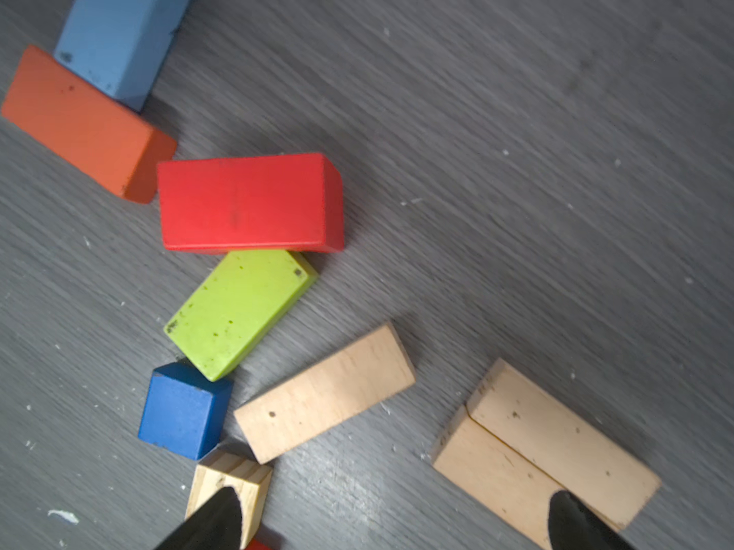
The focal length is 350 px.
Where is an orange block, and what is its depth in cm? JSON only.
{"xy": [55, 105], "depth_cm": 13.7}
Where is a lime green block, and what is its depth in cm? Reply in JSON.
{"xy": [257, 283], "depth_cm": 13.7}
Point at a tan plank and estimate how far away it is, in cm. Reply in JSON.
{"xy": [366, 372], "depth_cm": 13.7}
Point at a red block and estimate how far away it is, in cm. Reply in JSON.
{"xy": [267, 201], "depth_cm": 11.9}
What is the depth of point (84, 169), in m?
0.139
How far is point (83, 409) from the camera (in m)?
0.165
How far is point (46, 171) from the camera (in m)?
0.155
